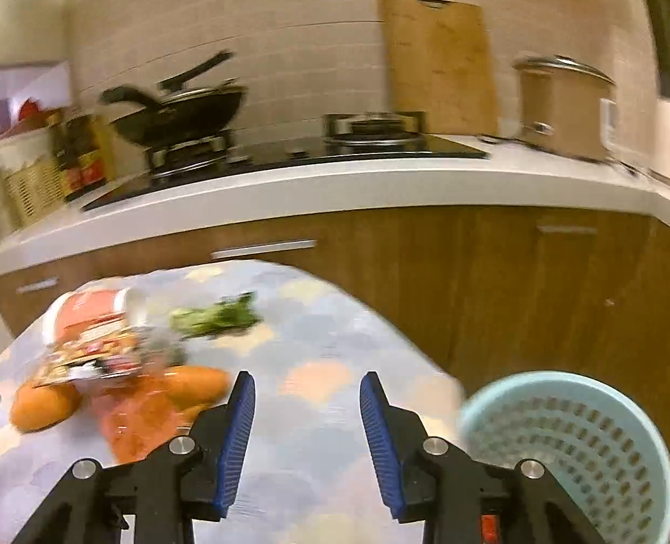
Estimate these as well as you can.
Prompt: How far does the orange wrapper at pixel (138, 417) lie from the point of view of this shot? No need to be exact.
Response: About 0.19 metres.

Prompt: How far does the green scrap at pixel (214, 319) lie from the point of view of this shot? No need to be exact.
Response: About 0.31 metres.

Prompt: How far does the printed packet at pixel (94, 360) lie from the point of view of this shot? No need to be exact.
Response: About 0.19 metres.

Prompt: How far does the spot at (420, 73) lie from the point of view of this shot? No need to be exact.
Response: About 0.79 metres.

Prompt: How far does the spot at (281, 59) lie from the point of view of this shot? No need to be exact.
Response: About 0.81 metres.

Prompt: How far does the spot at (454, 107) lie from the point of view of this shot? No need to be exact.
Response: About 0.83 metres.

